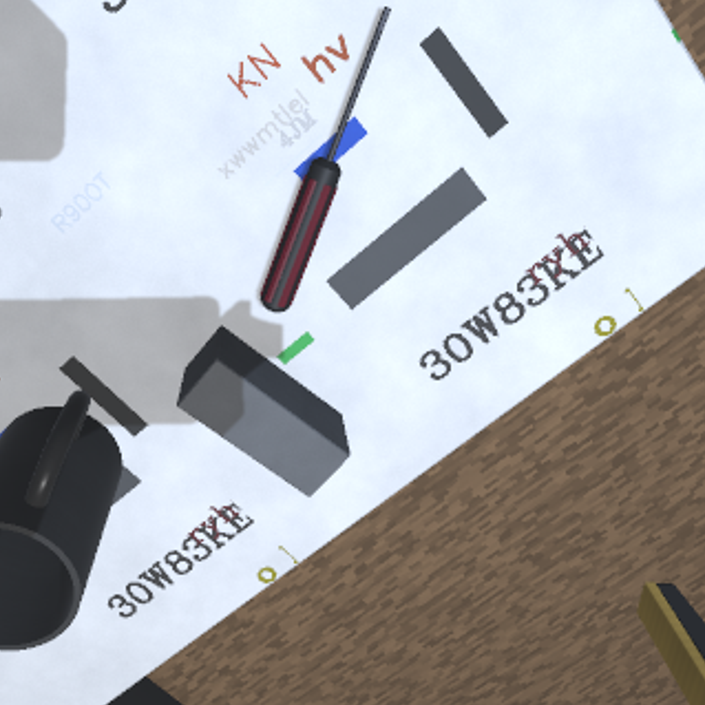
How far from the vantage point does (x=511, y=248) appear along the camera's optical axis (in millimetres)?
393

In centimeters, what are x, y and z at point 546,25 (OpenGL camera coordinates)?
(8.8, 14.9, -35.4)

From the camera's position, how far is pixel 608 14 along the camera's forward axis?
1.166 feet

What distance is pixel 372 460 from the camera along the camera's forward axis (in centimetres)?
43.3

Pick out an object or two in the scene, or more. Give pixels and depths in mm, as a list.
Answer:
- mug [12, 569]: 367 mm
- block [264, 412]: 361 mm
- screwdriver [310, 208]: 357 mm

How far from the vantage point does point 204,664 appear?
5.488 ft

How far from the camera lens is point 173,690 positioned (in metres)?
1.69

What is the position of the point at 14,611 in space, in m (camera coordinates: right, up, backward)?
(-0.161, -0.123, -0.344)

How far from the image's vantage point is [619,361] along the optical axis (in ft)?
4.89

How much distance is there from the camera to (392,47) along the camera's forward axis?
0.35m

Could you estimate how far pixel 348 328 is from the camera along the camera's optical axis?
1.311 ft
